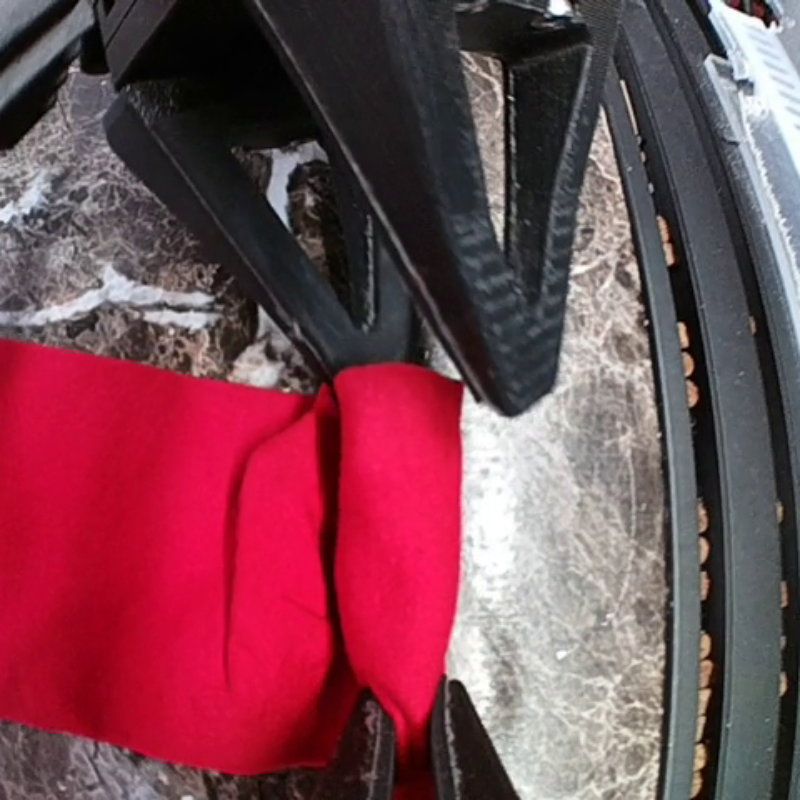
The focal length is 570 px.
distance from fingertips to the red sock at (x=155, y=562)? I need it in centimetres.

Approximately 5.6 cm.

